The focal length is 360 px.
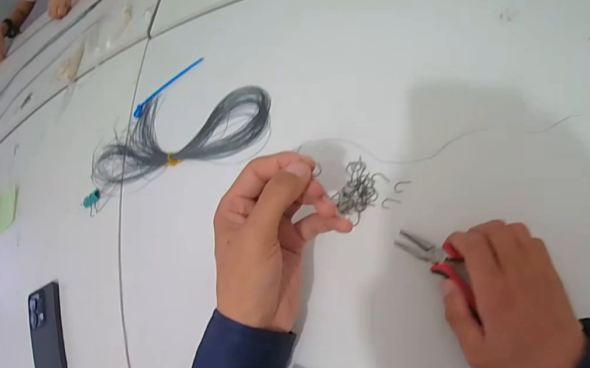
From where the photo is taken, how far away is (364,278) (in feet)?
0.92

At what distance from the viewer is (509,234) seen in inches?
8.62

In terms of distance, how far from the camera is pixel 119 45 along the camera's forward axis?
1.789ft

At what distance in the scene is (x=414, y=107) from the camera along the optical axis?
1.125 feet

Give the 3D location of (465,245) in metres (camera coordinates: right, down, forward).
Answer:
(0.122, 0.042, 0.235)

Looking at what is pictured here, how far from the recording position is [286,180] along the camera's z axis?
0.22m

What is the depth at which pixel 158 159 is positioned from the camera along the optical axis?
0.40 metres

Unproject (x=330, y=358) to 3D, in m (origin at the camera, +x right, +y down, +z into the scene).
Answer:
(0.025, 0.140, 0.263)

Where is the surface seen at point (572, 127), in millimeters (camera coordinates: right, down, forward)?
(288, -80, 299)

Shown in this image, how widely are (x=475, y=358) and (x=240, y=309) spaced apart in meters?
0.17

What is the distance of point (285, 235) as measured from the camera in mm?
271

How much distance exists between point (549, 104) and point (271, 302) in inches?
13.86

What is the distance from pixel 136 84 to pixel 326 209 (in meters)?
0.39

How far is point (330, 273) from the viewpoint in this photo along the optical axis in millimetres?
293

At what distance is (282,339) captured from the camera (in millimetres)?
244

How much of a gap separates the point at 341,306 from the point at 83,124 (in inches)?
18.96

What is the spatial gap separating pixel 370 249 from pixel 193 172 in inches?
7.99
